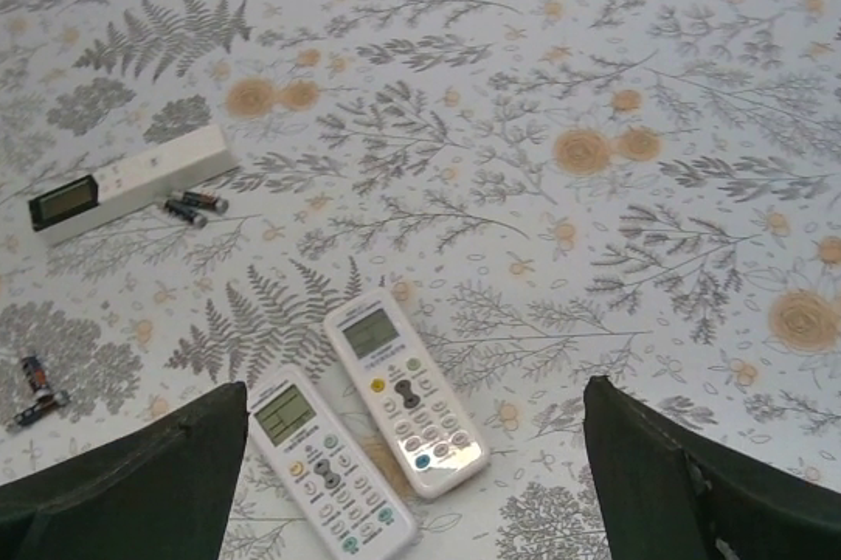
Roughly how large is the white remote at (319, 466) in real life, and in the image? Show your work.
Physical size ≈ 13.0 cm
Opposite edges: (257, 384), (390, 558)
Apparent size = √((390 − 257)² + (558 − 384)²) = 219 px
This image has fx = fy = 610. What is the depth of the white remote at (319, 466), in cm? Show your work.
Depth = focal length × physical size ÷ apparent size = 610 × 13.0 ÷ 219 = 36.2 cm
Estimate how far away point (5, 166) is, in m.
0.487
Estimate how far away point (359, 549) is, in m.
0.335
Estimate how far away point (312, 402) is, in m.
0.368
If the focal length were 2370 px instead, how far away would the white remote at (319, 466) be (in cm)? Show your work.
Depth = focal length × physical size ÷ apparent size = 2370 × 13.0 ÷ 219 = 140.7 cm
